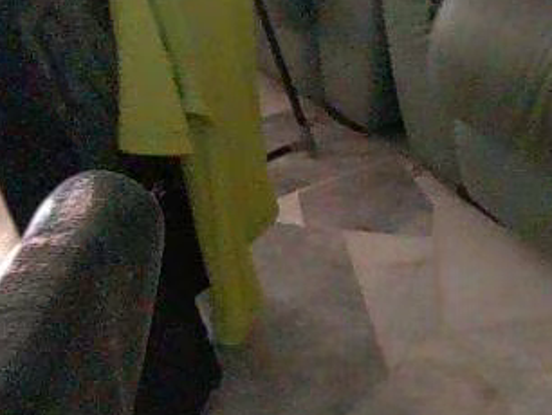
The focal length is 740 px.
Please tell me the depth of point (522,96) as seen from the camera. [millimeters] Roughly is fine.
860 millimeters.

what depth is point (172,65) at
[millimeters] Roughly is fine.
Depth: 645 millimeters.

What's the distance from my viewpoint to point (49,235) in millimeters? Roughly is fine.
Close to 82 millimeters.

